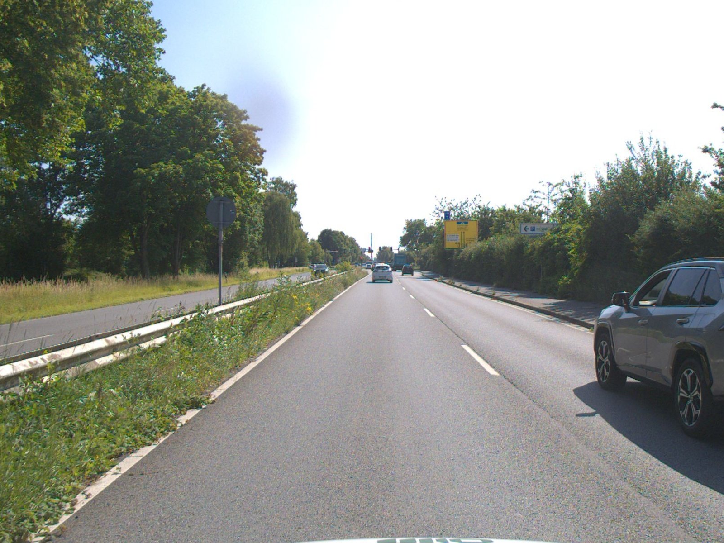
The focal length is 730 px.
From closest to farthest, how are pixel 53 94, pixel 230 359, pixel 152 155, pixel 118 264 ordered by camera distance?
pixel 230 359 → pixel 53 94 → pixel 152 155 → pixel 118 264

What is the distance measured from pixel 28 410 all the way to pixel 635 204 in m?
23.6

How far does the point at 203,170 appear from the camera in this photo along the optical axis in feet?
178

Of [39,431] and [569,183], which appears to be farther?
[569,183]

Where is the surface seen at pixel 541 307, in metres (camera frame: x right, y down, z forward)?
(6.58, 1.27, 26.53)

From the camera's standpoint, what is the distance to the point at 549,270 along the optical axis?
116 feet

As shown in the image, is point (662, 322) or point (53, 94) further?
point (53, 94)

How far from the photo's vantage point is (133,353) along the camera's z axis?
7.94 metres

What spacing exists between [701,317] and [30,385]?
607 cm

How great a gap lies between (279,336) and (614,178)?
1533cm

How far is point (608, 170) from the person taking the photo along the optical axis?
84.0 ft

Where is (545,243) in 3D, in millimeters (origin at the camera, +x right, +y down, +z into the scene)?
(9111, -1336, 35797)

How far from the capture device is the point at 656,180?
25058mm

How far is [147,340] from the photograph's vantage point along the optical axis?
9.54 meters

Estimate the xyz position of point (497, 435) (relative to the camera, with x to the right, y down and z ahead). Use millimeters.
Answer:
(1276, 1469, 6831)

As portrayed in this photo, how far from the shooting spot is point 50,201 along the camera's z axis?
5674 centimetres

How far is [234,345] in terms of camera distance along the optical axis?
1145 cm

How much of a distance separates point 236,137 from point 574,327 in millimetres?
44679

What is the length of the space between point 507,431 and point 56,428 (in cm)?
392

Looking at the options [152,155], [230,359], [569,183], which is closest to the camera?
[230,359]

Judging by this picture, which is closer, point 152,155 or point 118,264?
point 152,155

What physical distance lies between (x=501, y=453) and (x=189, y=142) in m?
55.4

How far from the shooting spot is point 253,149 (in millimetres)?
59364
